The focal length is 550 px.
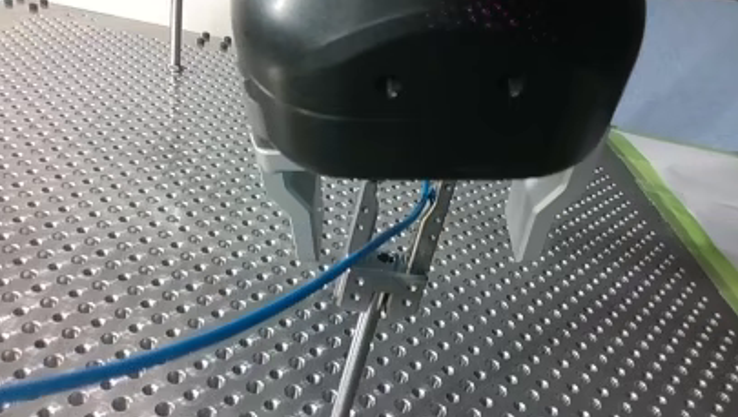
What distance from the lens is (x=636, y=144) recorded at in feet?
2.579

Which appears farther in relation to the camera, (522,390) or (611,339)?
(611,339)

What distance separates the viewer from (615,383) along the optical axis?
352 millimetres

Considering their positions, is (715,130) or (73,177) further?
(715,130)

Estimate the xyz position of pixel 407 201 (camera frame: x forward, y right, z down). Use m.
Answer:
(0.497, 0.034, -0.007)

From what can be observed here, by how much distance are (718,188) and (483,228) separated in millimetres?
413

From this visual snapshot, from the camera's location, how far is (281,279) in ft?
1.205

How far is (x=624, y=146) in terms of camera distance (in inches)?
29.57

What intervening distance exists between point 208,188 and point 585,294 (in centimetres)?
30.9

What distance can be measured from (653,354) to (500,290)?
112 mm

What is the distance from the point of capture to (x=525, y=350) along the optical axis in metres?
0.357

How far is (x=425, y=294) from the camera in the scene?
38.9 cm

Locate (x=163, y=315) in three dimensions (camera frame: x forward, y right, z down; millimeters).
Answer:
(321, -119, 62)

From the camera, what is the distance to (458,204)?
20.13 inches

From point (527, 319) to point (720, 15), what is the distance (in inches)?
41.99

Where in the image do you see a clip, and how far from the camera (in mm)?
(385, 281), 192 mm

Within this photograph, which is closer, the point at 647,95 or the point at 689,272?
the point at 689,272

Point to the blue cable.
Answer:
(210, 334)

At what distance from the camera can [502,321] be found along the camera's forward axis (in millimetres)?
380
